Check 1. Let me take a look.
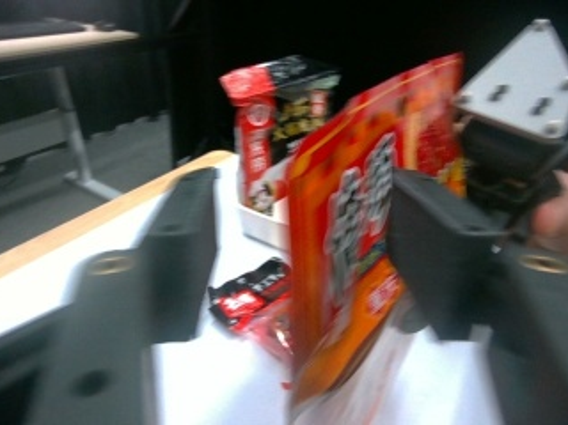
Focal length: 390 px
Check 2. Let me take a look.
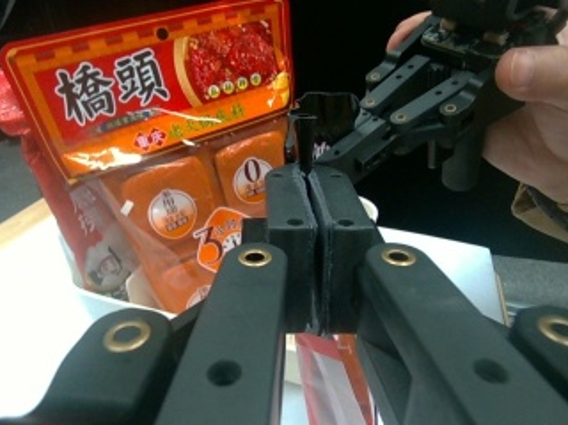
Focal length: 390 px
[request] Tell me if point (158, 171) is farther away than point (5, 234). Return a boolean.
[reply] False
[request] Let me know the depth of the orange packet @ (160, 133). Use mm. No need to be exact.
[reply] ~262 millimeters
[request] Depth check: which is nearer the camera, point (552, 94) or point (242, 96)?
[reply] Point (552, 94)
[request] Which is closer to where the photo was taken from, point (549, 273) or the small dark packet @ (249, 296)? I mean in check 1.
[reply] Point (549, 273)
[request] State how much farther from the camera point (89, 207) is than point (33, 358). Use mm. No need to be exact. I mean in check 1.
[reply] ~1699 millimeters
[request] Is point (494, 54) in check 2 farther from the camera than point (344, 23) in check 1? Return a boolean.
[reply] False
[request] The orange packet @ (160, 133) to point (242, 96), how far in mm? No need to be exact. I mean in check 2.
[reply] ~67 millimeters
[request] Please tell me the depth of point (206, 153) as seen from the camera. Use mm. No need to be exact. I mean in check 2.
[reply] ~279 millimeters
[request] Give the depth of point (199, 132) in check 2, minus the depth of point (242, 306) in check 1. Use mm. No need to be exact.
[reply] -121 millimeters
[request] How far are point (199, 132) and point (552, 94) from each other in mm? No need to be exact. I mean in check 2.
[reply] ~207 millimeters
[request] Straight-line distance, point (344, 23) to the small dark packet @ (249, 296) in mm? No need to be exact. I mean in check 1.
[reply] ~836 millimeters
